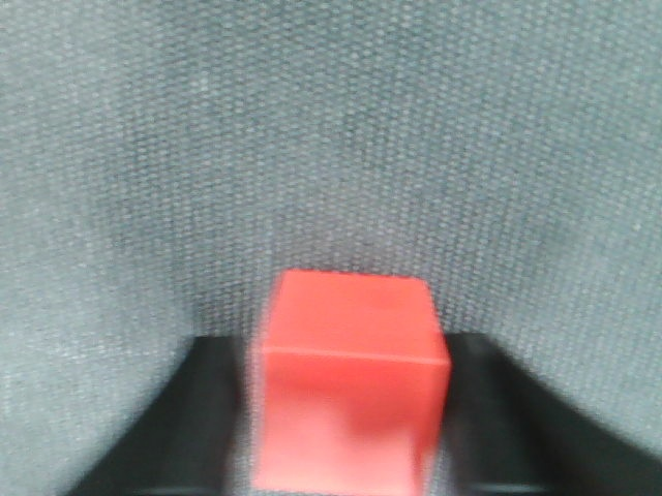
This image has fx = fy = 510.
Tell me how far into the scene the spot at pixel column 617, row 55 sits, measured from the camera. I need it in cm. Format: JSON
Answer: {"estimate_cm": 9.5}
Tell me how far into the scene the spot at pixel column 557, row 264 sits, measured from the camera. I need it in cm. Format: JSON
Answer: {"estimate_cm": 11.0}
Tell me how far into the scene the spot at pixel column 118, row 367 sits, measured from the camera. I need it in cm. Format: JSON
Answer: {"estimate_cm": 12.7}
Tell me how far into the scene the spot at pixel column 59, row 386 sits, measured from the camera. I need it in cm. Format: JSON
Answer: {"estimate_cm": 13.0}
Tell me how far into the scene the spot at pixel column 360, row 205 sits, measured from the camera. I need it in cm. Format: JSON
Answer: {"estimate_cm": 10.8}
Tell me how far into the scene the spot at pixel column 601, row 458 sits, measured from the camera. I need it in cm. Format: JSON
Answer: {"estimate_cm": 6.7}
